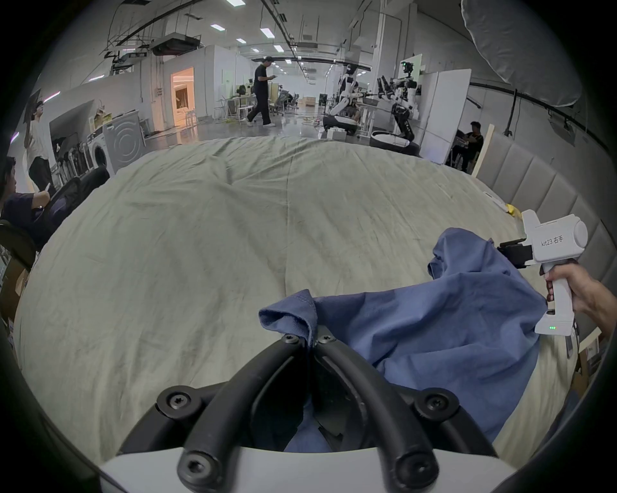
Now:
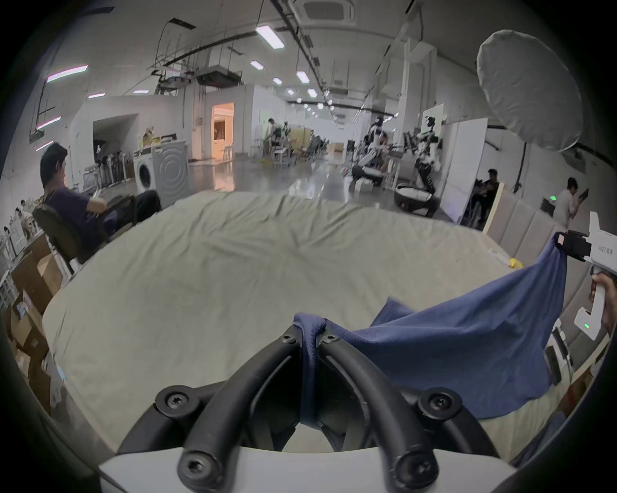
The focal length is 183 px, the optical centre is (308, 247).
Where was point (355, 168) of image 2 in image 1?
[327, 117]
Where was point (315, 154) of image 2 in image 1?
[284, 109]
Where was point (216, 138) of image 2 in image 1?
[179, 106]
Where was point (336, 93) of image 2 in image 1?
[305, 47]
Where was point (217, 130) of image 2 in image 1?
[179, 98]
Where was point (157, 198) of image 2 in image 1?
[107, 174]
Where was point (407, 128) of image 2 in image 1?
[382, 74]
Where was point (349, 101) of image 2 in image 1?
[320, 55]
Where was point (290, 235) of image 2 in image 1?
[224, 171]
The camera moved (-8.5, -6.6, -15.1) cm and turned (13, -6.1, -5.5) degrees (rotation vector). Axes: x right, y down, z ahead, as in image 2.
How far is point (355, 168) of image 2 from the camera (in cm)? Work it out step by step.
Same point in image 1: (327, 117)
Lens distortion: too large to triangulate
Depth by eye ≈ 363.5 cm
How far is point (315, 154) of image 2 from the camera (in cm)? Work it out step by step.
Same point in image 1: (284, 109)
Lens distortion: too large to triangulate
Depth by eye ≈ 602.3 cm
